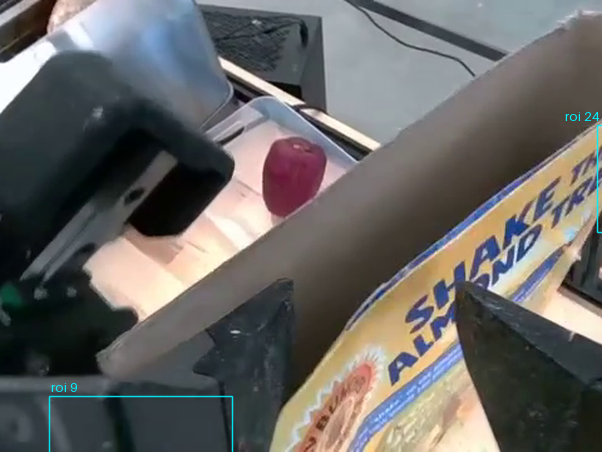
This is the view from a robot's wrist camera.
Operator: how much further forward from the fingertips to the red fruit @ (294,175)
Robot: 11.7 inches
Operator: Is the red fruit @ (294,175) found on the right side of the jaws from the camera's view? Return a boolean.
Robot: false
